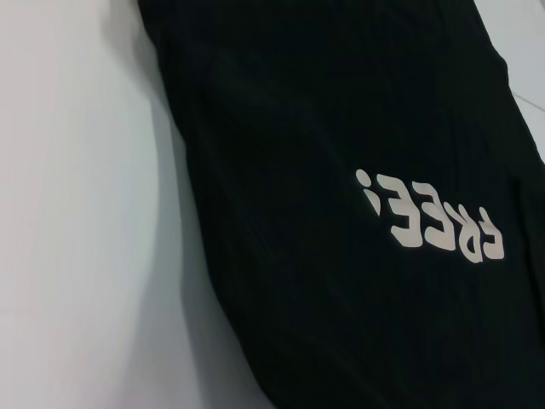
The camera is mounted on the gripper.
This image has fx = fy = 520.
- the surface at 238,192 z-depth (mm): 247
- the surface at 141,321 ↔ the surface at 252,170 distance (mm): 93
- spatial distance the surface at 354,43 to the surface at 279,152 (mm): 182
- depth of the surface at 252,170 (mm): 256
- depth to the surface at 279,152 (mm): 269
- straight-line distance the surface at 238,192 to the surface at 174,296 (mm): 60
